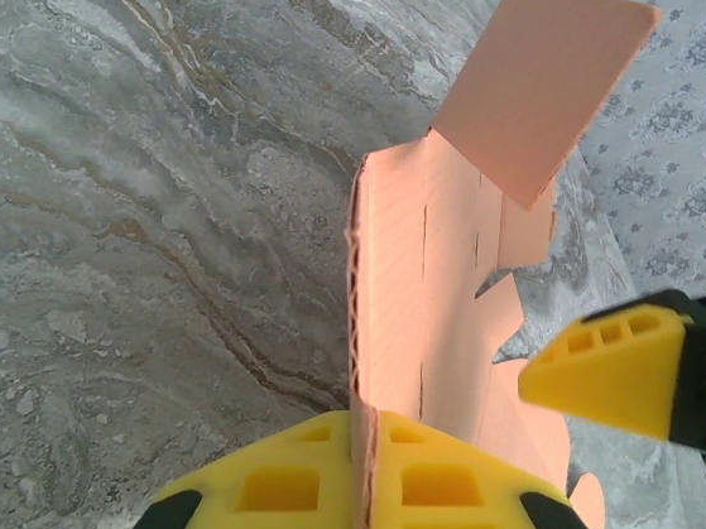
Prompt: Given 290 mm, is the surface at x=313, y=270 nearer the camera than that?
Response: yes

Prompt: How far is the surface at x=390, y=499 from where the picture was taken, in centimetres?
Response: 6.1 cm

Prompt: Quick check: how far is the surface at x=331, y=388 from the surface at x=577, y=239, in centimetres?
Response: 38.3 cm

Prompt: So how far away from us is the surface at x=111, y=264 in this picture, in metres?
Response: 0.143 m

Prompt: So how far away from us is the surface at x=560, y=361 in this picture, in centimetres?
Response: 19.6 cm

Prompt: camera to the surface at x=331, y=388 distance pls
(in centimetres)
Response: 19.2 cm

